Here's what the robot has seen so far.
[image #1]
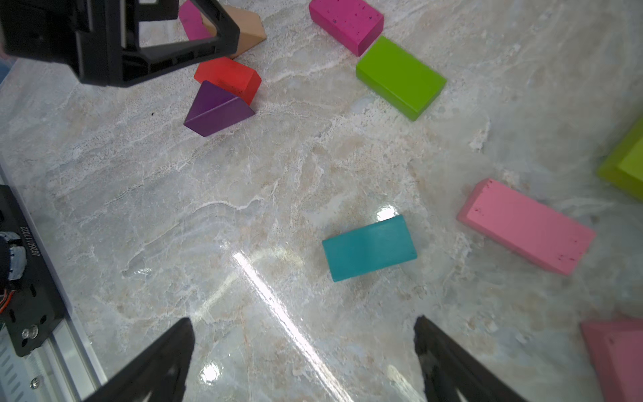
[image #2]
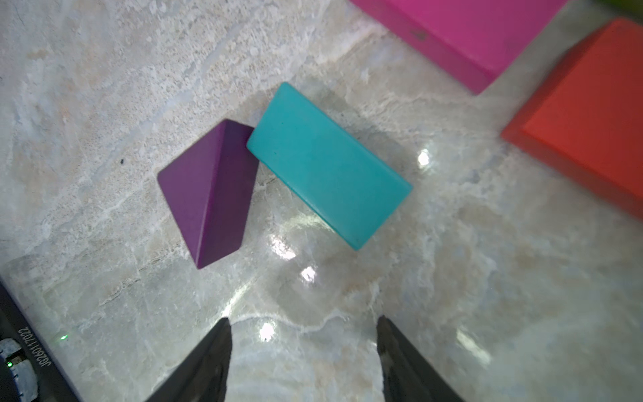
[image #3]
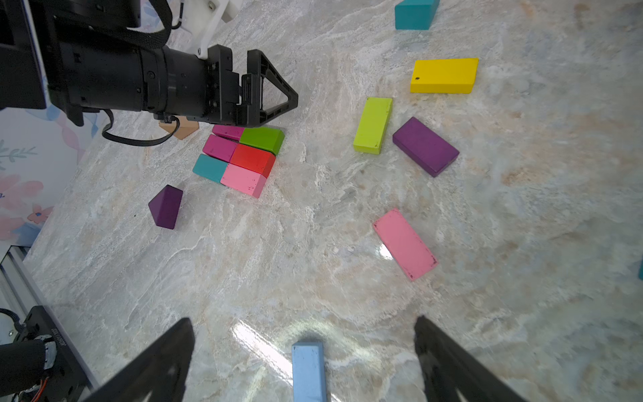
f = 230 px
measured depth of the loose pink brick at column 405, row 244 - 8.3 in
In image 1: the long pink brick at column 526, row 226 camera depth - 5.6 in
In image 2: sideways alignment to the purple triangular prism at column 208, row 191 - left 1.5 in
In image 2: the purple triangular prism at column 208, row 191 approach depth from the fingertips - 0.6 in
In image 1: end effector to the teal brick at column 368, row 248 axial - 2.7 in
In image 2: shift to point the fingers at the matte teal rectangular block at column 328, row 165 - right 0.3 in, up 2.4 in
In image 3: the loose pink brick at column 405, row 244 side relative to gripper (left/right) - right
